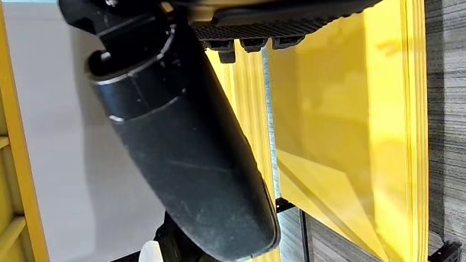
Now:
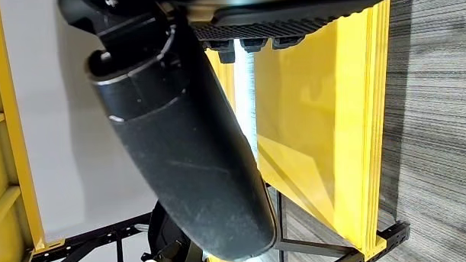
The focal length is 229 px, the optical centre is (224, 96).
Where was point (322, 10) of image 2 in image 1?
on the gripper
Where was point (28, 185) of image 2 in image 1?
[34, 214]
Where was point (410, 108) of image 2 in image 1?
[451, 112]
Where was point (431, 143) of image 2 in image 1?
out of view
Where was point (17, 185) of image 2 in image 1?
[22, 215]
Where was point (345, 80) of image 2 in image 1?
[378, 84]
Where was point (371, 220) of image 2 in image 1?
[421, 242]
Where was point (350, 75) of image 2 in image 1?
[384, 77]
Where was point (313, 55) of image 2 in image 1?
[337, 59]
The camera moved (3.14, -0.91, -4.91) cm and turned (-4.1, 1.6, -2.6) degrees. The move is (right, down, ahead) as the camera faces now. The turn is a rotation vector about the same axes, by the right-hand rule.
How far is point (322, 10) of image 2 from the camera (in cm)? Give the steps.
Match in image 1: it moves with the camera, so can't triangulate
Estimated depth ~ 6.5 cm
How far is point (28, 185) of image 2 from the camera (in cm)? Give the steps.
Match in image 1: (34, 214)
Lens distortion: small
Without the rotation = (34, 214) rotated by (4.1, -1.6, 2.6) degrees = (25, 188)
Parallax in x = 25 - 28 = -3 px, too small to triangulate
Estimated depth ~ 61.2 cm
